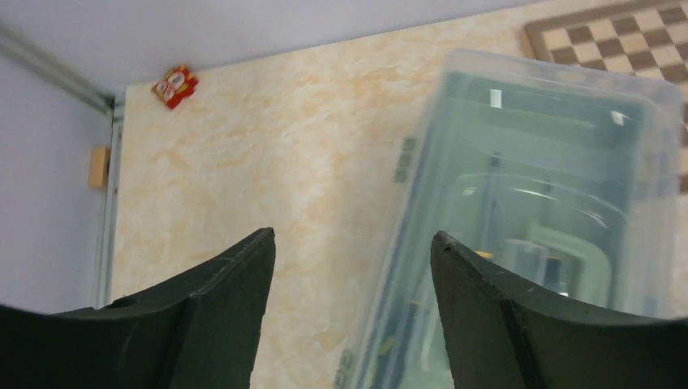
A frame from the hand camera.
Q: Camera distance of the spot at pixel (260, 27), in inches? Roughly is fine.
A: Estimated at 21 inches.
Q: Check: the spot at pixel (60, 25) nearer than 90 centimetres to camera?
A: yes
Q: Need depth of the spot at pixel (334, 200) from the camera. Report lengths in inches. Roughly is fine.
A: Around 20 inches.
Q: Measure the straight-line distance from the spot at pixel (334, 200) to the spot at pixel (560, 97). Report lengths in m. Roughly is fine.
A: Just about 0.31 metres.
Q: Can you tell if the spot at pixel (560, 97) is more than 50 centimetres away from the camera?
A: no
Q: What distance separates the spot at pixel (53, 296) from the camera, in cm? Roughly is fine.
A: Maybe 52 centimetres.
